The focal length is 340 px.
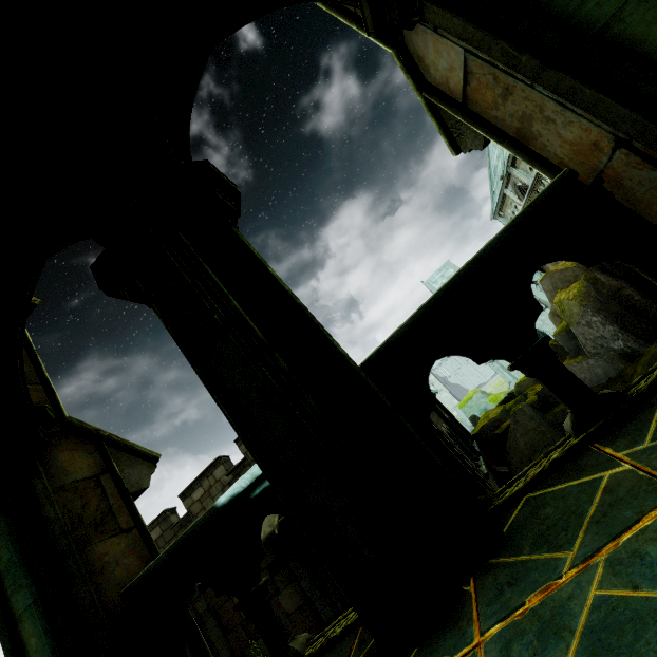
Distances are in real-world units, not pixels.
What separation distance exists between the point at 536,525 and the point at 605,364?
1556cm

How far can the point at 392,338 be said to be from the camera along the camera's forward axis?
2.51m

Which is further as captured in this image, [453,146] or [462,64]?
[453,146]

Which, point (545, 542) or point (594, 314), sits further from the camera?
point (594, 314)

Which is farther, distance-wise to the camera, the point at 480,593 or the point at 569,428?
the point at 569,428

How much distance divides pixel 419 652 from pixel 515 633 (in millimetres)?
577

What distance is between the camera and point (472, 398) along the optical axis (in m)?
24.8

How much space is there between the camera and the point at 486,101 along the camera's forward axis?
276 centimetres

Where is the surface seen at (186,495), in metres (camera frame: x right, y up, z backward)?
(-6.09, -7.19, -14.55)

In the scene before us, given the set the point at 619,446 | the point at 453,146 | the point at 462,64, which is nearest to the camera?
the point at 619,446

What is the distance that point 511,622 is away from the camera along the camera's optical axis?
1.28 meters

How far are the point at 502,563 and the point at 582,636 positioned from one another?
0.67 metres

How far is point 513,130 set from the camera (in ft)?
9.06

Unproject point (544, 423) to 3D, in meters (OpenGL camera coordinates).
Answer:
(10.44, -4.57, -16.16)

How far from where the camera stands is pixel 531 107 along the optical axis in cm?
244

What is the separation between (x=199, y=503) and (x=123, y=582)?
1270 cm

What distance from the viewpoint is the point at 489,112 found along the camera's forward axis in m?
2.82

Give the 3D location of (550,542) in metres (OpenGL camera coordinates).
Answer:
(0.99, -0.96, -1.49)

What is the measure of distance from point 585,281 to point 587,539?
16.7 meters

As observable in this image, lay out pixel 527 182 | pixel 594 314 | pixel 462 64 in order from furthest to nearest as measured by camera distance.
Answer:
pixel 527 182 → pixel 594 314 → pixel 462 64

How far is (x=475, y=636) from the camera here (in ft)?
4.47

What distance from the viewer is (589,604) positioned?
1.08 meters

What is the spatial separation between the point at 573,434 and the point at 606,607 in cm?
134
